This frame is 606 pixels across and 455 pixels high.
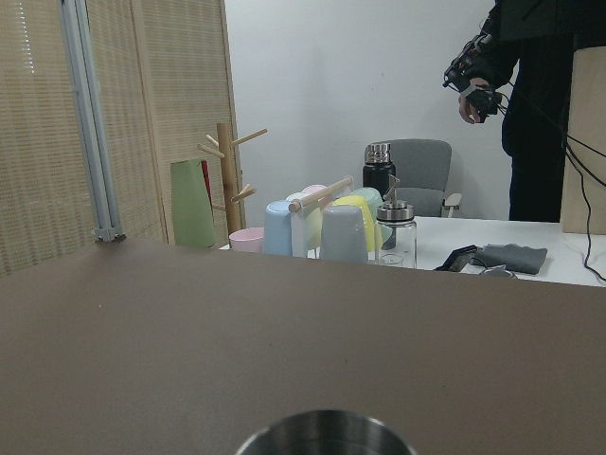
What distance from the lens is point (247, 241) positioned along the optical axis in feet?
2.44

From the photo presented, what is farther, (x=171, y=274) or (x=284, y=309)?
(x=171, y=274)

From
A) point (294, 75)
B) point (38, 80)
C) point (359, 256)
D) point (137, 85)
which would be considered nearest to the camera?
point (359, 256)

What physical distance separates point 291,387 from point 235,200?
1.956 feet

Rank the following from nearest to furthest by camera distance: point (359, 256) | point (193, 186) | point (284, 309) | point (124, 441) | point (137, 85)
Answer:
point (124, 441) < point (284, 309) < point (359, 256) < point (193, 186) < point (137, 85)

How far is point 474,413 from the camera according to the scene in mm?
290

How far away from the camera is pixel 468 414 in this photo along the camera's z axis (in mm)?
290

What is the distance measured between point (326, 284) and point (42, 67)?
104.2 centimetres

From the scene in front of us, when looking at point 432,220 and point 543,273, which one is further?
point 432,220

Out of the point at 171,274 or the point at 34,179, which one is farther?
the point at 34,179

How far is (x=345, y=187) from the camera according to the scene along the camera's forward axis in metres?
0.81

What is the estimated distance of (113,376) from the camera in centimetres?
35.7

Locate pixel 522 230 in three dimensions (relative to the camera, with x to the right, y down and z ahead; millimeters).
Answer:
(517, 2, 1041)

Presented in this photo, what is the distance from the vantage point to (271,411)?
30.4 cm

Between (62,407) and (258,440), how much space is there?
15.7cm

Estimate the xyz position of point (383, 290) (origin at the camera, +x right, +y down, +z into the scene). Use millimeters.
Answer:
(89, 68, 493)

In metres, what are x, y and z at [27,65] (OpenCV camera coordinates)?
(-0.691, -0.411, 1.098)

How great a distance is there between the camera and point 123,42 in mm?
1413

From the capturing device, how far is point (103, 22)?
1301 mm

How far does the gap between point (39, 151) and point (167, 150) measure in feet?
1.82

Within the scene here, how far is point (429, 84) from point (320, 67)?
0.61m

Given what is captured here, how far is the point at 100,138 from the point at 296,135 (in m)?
1.99

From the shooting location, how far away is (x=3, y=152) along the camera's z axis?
1.08 meters
